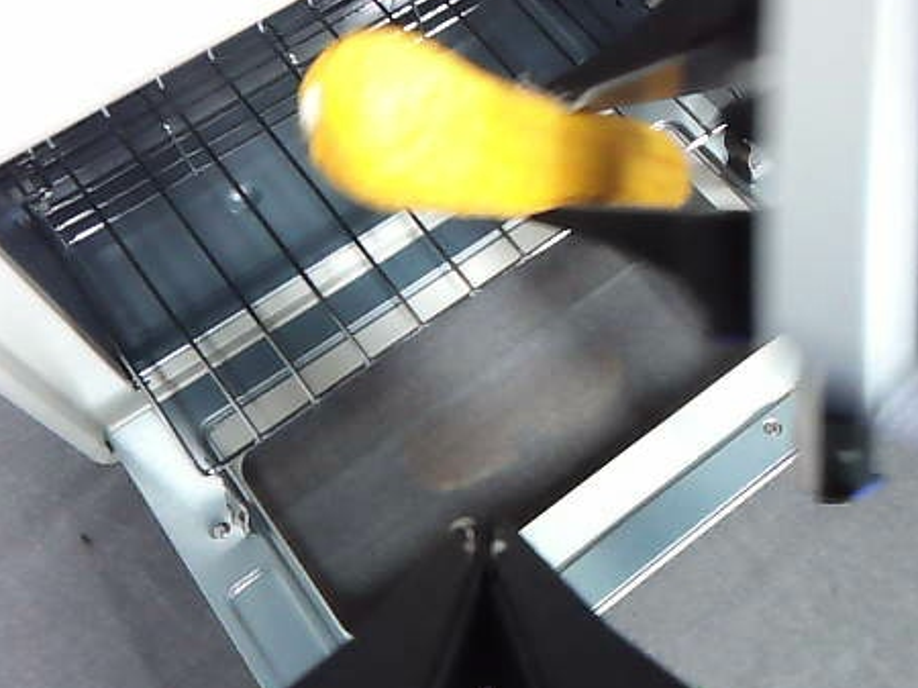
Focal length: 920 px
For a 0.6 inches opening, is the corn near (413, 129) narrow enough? Nope.
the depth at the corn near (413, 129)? 18.6 centimetres.
